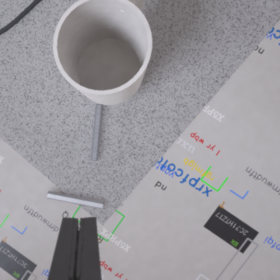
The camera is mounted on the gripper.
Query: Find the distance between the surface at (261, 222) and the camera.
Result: 0.328 m
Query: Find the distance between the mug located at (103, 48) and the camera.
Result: 0.307 m
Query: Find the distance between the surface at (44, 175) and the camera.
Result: 0.313 m
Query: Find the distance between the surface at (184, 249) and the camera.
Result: 0.325 m
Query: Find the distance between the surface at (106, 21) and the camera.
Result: 0.257 m
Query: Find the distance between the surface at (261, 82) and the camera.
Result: 0.322 m
